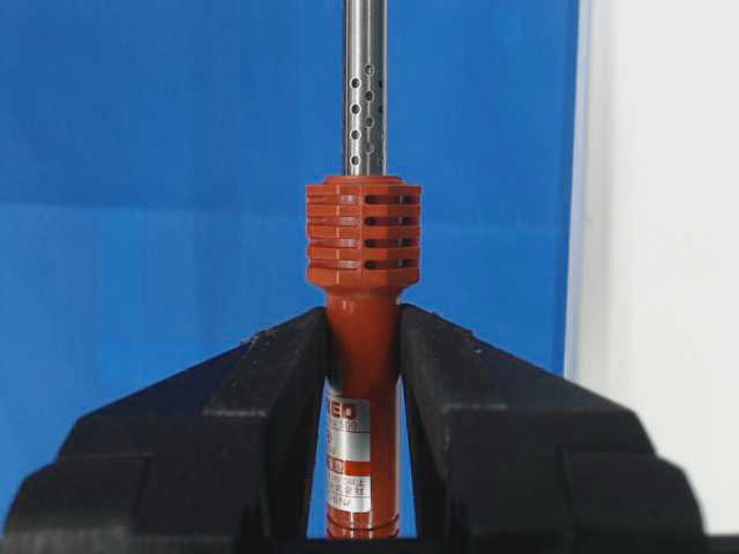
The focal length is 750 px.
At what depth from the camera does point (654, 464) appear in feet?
0.248

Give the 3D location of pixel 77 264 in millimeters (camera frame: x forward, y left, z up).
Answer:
(286, 109, 9)

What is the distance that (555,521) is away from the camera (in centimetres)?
7.0

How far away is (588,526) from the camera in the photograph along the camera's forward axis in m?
0.069

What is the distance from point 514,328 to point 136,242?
0.152m

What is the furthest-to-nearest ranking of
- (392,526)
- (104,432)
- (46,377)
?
(46,377)
(392,526)
(104,432)

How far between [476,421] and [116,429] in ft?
0.128

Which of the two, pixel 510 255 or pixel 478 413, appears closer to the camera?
pixel 478 413

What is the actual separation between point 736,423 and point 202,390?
0.279 meters

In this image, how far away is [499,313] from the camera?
30.3cm

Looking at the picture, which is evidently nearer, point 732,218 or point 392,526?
point 392,526

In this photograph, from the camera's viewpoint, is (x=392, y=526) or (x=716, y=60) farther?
(x=716, y=60)

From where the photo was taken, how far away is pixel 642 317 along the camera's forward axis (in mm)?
305

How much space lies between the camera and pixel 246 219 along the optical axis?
28.9 cm

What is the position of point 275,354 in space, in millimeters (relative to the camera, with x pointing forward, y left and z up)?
(114, 14, -10)

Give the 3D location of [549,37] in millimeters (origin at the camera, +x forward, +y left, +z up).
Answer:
(297, -73, 99)

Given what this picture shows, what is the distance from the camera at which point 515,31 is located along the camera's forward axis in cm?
29.6

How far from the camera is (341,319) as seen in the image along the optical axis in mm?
155

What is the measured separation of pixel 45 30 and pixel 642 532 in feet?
0.926

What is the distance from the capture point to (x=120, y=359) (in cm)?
28.9

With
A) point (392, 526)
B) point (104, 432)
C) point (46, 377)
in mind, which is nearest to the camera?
point (104, 432)

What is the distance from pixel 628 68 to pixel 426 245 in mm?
107

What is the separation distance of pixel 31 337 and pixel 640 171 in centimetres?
24.7
